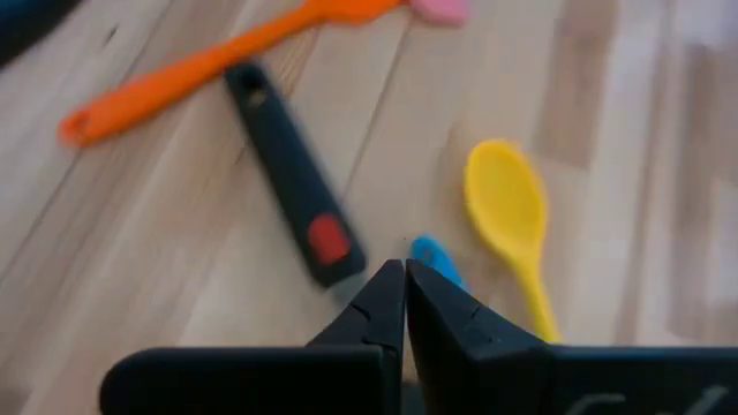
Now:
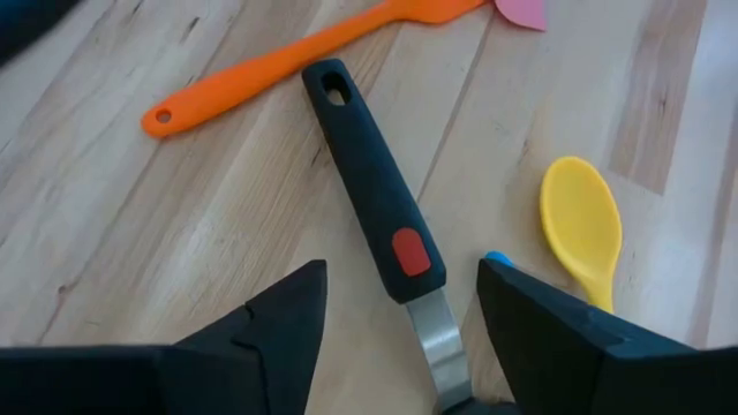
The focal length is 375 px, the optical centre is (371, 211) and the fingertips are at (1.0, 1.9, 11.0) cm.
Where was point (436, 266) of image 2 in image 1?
[355, 251]
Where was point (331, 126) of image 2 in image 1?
[251, 122]
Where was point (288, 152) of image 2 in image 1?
[214, 151]
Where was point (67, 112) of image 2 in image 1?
out of view
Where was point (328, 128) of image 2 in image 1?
[250, 127]
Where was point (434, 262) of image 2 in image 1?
[352, 247]
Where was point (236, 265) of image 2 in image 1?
[164, 263]
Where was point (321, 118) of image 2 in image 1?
[244, 117]
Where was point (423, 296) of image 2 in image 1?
[347, 279]
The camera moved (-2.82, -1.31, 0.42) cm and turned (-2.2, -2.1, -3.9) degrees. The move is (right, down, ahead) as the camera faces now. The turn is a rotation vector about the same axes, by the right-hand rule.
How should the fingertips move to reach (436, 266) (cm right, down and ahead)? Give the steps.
Same point in image 1: (355, 251)
Lens distortion: small
Corrected for the turn = (355, 251) rotated by (2.2, 2.1, 3.9) degrees = (367, 236)
Shift in x = 367 − 436 = -69 px
Pixels from centre = 367 − 371 = -4 px
Depth = (focal length × move right − pixels from centre × move ahead) / shift = (375 × (-2.82) − (-4) × 0.42) / (-69) = (-1057.5 − (-1.68)) / (-69) = -1055.82 / (-69) = 15.3 cm
Right of the camera = (x − centre x) × depth / focal length = (436 − 371) × 15.3 / 375 = 2.7 cm
Down from the camera = (y − centre y) × depth / focal length = (266 − 211) × 15.3 / 375 = 2.2 cm
Offset = (right, down, depth) − fingertips = (2.7, 2.2, 15.3) − (1.0, 1.9, 11.0) = (1.7, 0.3, 4.3) cm
Between the fingers? no
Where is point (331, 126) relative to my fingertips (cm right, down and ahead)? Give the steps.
Same point in image 1: (251, 122)
Lens distortion: small
Corrected for the turn = (251, 122) rotated by (2.2, 2.1, 3.9) degrees = (272, 100)
Shift in x = 272 − 331 = -59 px
Pixels from centre = 272 − 371 = -99 px
Depth = (focal length × move right − pixels from centre × move ahead) / shift = (375 × (-2.82) − (-99) × 0.42) / (-59) = (-1057.5 − (-41.58)) / (-59) = -1015.92 / (-59) = 17.2 cm
Right of the camera = (x − centre x) × depth / focal length = (331 − 371) × 17.2 / 375 = -1.8 cm
Down from the camera = (y − centre y) × depth / focal length = (126 − 211) × 17.2 / 375 = -3.9 cm
Offset = (right, down, depth) − fingertips = (-1.8, -3.9, 17.2) − (1.0, 1.9, 11.0) = (-2.8, -5.8, 6.2) cm
Between the fingers? no
